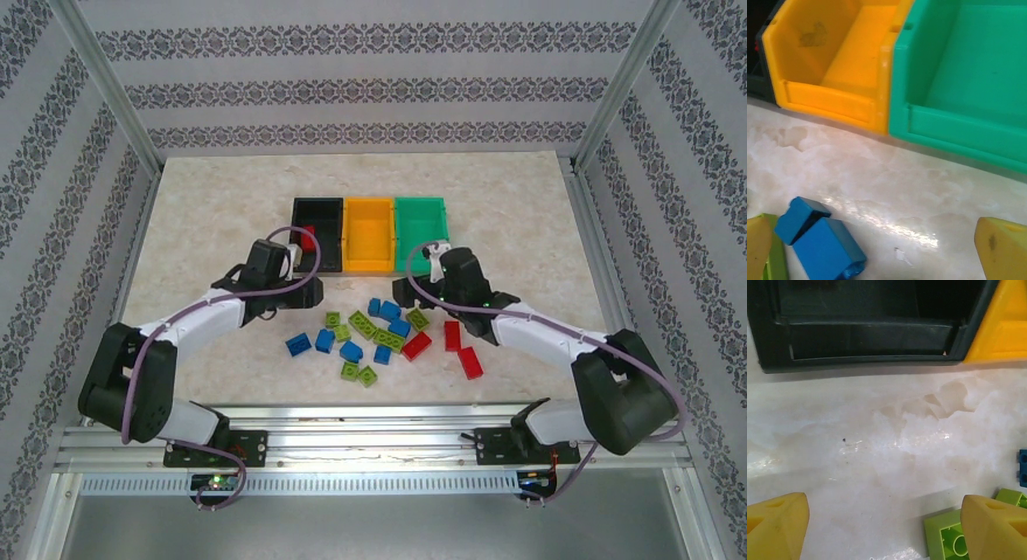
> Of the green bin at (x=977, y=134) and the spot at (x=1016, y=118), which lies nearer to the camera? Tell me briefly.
Closer: the green bin at (x=977, y=134)
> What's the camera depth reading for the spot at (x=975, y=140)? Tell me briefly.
The camera is 5.9 inches from the spot at (x=975, y=140).
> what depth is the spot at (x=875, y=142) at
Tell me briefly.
About 8.4 inches from the camera.
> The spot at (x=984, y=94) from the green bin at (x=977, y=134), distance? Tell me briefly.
Just about 2.6 inches.
